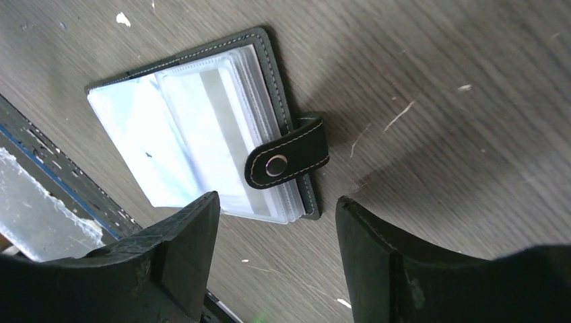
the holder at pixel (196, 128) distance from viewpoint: 159 millimeters
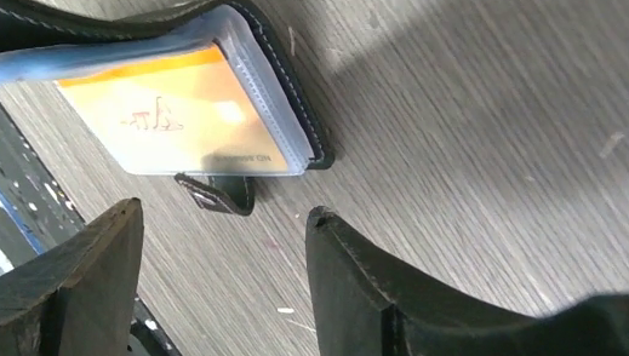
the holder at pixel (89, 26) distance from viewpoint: 112 millimeters
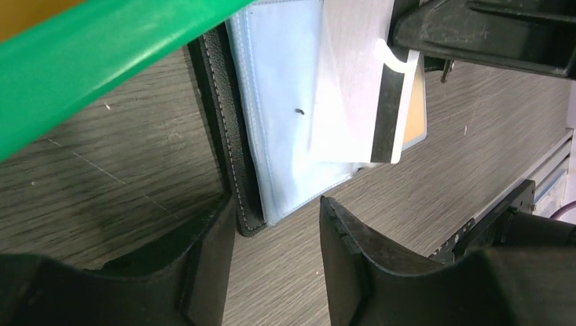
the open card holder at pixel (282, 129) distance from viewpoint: 154 millimeters
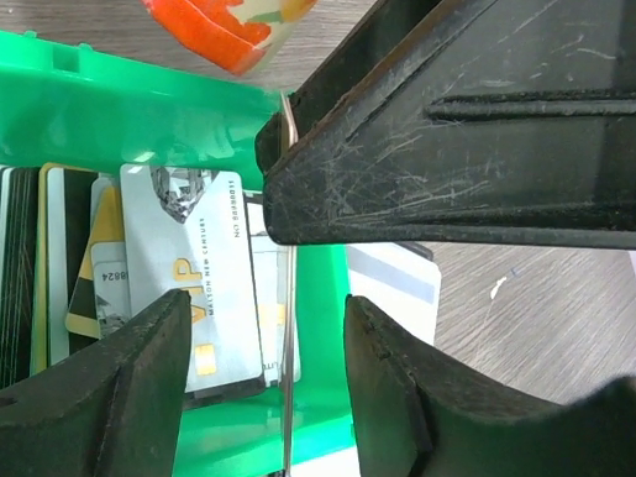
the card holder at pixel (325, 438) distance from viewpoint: 168 millimeters
